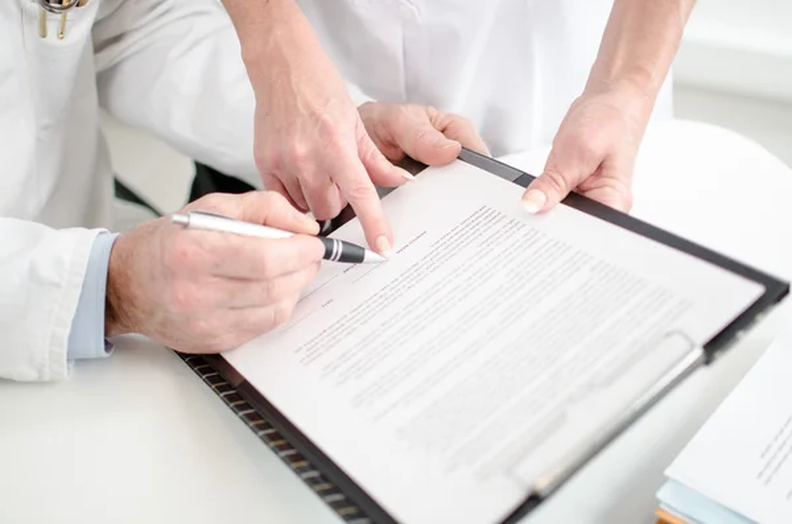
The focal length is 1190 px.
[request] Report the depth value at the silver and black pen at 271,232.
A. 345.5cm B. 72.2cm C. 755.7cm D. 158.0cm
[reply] B. 72.2cm
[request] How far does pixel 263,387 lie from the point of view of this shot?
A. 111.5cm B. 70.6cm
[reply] B. 70.6cm
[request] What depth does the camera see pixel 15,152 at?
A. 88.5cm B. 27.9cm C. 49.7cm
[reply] A. 88.5cm
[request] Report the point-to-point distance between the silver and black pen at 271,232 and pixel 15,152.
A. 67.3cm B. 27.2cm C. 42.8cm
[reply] B. 27.2cm
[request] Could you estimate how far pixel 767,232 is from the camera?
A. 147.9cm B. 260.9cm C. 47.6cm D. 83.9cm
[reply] D. 83.9cm
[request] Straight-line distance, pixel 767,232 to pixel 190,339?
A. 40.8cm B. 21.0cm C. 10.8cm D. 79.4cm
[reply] A. 40.8cm
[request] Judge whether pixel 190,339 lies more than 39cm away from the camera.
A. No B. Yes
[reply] B. Yes
